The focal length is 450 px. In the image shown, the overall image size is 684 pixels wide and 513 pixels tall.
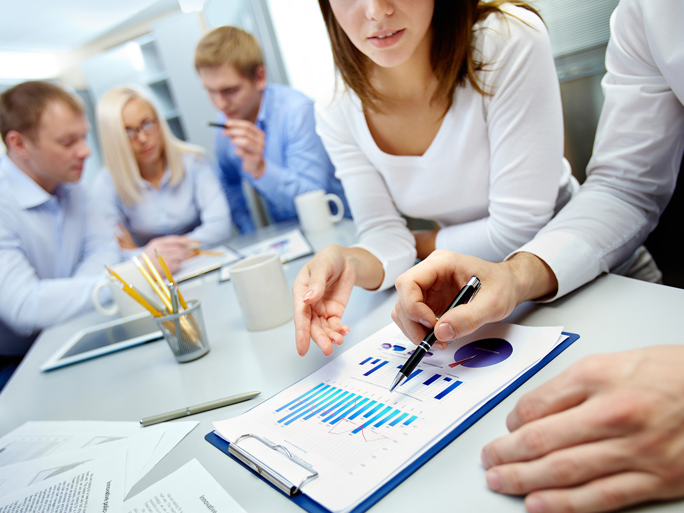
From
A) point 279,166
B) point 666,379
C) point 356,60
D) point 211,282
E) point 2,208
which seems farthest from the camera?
point 279,166

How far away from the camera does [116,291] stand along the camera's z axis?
1.04 metres

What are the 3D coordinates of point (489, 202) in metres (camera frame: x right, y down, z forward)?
(0.29, -0.11, 0.88)

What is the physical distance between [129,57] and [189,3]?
11.8ft

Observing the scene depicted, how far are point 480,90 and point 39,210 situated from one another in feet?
5.51

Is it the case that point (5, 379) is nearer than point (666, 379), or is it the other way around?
point (666, 379)

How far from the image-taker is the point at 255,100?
2.22 meters

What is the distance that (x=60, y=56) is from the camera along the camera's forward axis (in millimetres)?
4462

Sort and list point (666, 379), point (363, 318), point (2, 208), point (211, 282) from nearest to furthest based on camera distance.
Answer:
point (666, 379) → point (363, 318) → point (211, 282) → point (2, 208)

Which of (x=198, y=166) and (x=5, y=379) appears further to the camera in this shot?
(x=198, y=166)

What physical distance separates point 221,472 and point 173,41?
340 centimetres

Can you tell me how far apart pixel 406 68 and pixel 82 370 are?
0.83 m

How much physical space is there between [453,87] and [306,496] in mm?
701

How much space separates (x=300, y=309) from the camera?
576 millimetres

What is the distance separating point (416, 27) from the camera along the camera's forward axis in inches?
29.5

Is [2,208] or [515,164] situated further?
[2,208]

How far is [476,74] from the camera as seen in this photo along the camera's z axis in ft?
2.52

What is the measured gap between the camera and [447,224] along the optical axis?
1026mm

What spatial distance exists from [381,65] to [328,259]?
0.41 m

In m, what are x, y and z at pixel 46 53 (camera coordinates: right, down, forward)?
(-2.85, -1.96, 4.26)

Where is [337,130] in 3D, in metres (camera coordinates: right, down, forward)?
(-0.01, -0.27, 0.97)

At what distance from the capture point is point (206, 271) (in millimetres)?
1275

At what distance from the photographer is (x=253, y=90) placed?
2203 mm
